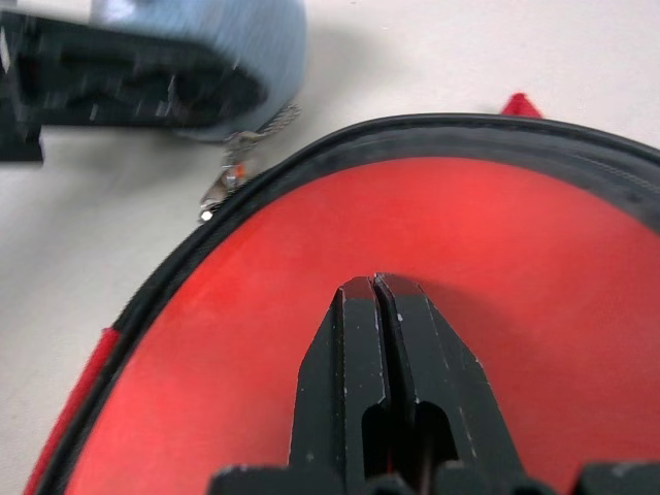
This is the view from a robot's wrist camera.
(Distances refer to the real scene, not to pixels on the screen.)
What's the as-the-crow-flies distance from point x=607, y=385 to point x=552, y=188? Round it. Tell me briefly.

They're about 2 inches apart.

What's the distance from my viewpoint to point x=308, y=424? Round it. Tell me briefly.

About 2 inches from the camera.

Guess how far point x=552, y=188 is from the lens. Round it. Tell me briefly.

I'd say 4 inches.

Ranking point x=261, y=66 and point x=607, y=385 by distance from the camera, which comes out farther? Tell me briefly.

The more distant is point x=261, y=66.

